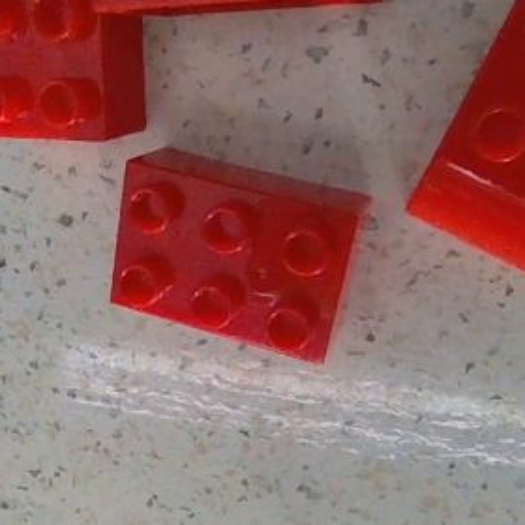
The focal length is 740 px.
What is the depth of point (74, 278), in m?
0.182
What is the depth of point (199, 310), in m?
0.148
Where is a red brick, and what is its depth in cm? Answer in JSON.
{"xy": [237, 254], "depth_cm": 14.4}
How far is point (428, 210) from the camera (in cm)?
13.9
